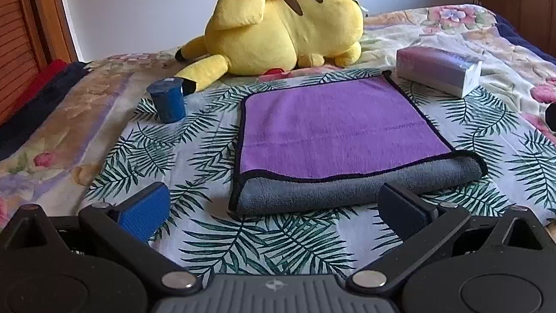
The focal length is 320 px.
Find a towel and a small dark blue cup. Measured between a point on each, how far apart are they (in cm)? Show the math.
Towel: at (338, 139), depth ≈ 43.2 cm
Small dark blue cup: at (167, 97), depth ≈ 51.9 cm
Offset across the image ≈ 27.3 cm
Depth offset = 51.9 - 43.2 = 8.7 cm
Total distance = sqrt(offset across the image^2 + depth offset^2) = sqrt(27.3^2 + 8.7^2) = 28.7 cm
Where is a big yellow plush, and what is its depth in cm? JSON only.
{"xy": [286, 26], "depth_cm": 71.3}
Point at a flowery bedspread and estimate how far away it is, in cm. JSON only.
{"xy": [4, 182], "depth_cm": 36.8}
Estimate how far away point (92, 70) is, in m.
0.817
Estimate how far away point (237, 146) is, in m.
0.441
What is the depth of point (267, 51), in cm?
69.9
